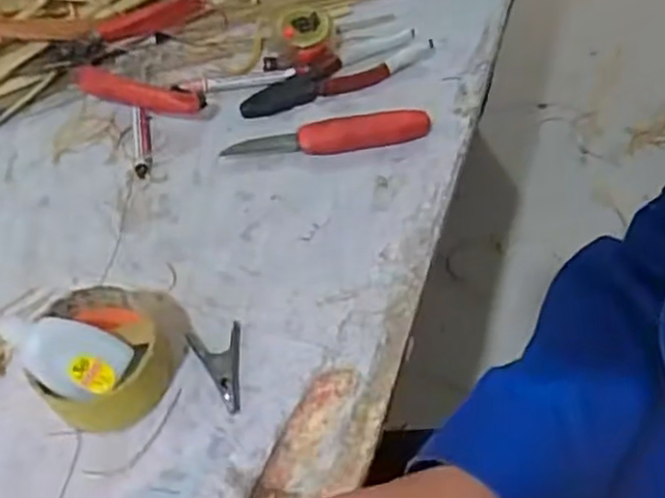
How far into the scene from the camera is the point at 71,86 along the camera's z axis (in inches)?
24.46

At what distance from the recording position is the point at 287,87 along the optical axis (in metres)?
0.629

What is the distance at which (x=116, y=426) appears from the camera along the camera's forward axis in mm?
453

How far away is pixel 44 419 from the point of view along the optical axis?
1.494 feet

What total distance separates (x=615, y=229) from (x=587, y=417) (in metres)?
1.339

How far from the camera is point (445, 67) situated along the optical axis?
2.127ft

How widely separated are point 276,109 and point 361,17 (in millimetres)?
147

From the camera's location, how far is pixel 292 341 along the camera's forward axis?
0.490 m

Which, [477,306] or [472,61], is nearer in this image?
[472,61]

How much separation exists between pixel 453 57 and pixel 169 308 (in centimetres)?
34.9

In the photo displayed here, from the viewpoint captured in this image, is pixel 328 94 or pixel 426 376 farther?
pixel 426 376

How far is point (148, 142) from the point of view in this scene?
23.55 inches

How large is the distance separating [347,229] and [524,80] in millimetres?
1397

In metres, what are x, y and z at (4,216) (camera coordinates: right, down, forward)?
(-0.255, -0.025, 0.549)

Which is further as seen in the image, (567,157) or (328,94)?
(567,157)

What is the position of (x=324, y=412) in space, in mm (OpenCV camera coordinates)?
(-5, 105, 463)

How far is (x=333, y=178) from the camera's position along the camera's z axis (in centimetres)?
56.9

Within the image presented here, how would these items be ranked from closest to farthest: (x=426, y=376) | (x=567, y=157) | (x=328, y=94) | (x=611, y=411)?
(x=611, y=411) < (x=328, y=94) < (x=426, y=376) < (x=567, y=157)

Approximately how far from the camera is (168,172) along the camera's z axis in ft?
1.900

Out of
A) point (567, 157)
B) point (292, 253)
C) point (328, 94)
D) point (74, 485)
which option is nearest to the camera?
point (74, 485)

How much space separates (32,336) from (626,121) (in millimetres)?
1582

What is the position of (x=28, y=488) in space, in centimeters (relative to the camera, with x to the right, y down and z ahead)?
(-18.5, 14.6, 43.5)

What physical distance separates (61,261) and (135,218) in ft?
0.209
